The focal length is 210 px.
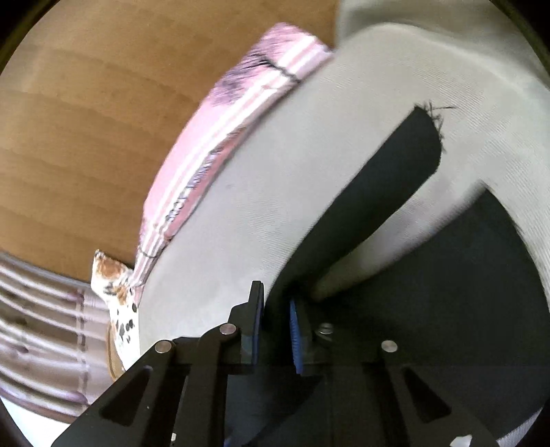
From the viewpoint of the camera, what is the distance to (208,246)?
0.358 meters

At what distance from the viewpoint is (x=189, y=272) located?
1.290ft

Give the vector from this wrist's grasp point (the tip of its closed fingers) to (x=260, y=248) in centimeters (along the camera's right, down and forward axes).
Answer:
(-1.7, -1.9, 12.8)

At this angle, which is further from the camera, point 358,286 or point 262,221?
point 262,221

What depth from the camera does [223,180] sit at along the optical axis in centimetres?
37.4

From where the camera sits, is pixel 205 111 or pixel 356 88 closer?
pixel 356 88

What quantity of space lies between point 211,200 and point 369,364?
0.379 meters

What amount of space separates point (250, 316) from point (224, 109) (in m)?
0.331

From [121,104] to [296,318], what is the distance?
56.9 cm

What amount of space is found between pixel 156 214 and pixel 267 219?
316mm

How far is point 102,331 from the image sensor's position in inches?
35.07

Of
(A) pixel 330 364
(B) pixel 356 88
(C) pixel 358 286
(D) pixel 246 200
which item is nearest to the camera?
(A) pixel 330 364

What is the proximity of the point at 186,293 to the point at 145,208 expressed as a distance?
248mm

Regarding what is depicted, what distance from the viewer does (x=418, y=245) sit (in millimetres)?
127

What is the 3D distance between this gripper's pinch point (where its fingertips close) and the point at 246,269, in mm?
143

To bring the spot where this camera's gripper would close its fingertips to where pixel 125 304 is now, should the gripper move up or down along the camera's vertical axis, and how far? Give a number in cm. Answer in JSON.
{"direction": "down", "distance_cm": 30.9}

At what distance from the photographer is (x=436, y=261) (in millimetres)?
112

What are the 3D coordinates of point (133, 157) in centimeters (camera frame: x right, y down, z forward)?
(-39.0, -21.3, 47.1)

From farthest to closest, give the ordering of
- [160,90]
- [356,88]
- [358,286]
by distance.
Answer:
1. [160,90]
2. [356,88]
3. [358,286]

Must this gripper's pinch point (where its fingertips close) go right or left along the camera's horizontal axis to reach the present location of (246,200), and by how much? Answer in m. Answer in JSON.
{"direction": "left", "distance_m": 0.041}

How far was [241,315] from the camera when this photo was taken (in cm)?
8.8

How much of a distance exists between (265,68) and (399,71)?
199 millimetres

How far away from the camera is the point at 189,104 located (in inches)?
15.84

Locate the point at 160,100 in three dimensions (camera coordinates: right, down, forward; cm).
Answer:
(-26.4, -31.0, 37.0)

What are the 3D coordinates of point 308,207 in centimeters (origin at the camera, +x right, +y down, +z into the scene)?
(3.6, -2.7, 21.8)

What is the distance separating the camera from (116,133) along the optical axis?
0.394 m

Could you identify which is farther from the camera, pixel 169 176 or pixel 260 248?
pixel 169 176
